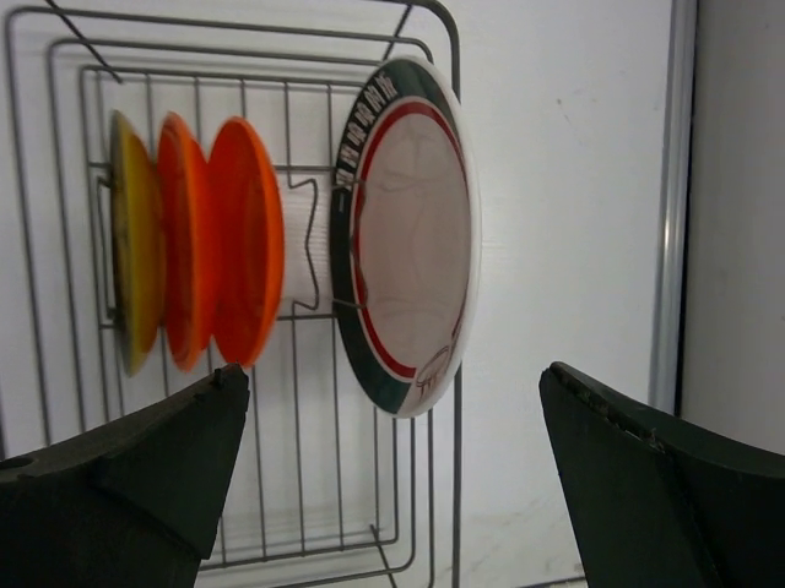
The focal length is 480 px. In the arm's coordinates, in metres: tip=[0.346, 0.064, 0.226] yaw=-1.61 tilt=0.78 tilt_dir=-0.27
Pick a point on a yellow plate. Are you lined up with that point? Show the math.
Yellow plate: at (137, 232)
Where the gripper would land if lowered vertically: (330, 302)
Error right in the image ≈ -0.098 m
Error up in the image ≈ 0.048 m
Image right, in the arm's axes = (cos(yaw), sin(yaw)) = (cos(-1.61), sin(-1.61)) = (-0.039, -0.999)
Image up, in the arm's axes = (-sin(yaw), cos(yaw)) = (0.999, -0.039)
Move = error right × image right + error up × image up = -0.098 × (-0.039, -0.999) + 0.048 × (0.999, -0.039) = (0.052, 0.096) m
New position = tip + move = (0.346, 0.064) + (0.052, 0.096) = (0.398, 0.160) m
Distance to move = √(0.052² + 0.096²) = 0.109 m
Lined up (within 0.02 m)? 0.109 ≥ 0.02, so no
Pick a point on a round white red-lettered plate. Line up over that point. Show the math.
Round white red-lettered plate: at (405, 213)
Where the gripper would land if lowered vertically: (330, 302)
Error right in the image ≈ 0.033 m
Error up in the image ≈ 0.058 m
Image right, in the arm's axes = (cos(yaw), sin(yaw)) = (cos(-1.61), sin(-1.61)) = (-0.039, -0.999)
Image up, in the arm's axes = (-sin(yaw), cos(yaw)) = (0.999, -0.039)
Move = error right × image right + error up × image up = 0.033 × (-0.039, -0.999) + 0.058 × (0.999, -0.039) = (0.057, -0.035) m
New position = tip + move = (0.346, 0.064) + (0.057, -0.035) = (0.403, 0.029) m
Distance to move = √(0.057² + (-0.035)²) = 0.067 m
Lined up to begin with (within 0.02 m)? 0.067 ≥ 0.02, so no
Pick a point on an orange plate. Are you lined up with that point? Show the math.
Orange plate: at (238, 140)
Where the gripper would land if lowered vertically: (330, 302)
Error right in the image ≈ -0.055 m
Error up in the image ≈ 0.100 m
Image right, in the arm's axes = (cos(yaw), sin(yaw)) = (cos(-1.61), sin(-1.61)) = (-0.039, -0.999)
Image up, in the arm's axes = (-sin(yaw), cos(yaw)) = (0.999, -0.039)
Move = error right × image right + error up × image up = -0.055 × (-0.039, -0.999) + 0.100 × (0.999, -0.039) = (0.102, 0.051) m
New position = tip + move = (0.346, 0.064) + (0.102, 0.051) = (0.448, 0.115) m
Distance to move = √(0.102² + 0.051²) = 0.114 m
Lined up (within 0.02 m)? 0.114 ≥ 0.02, so no
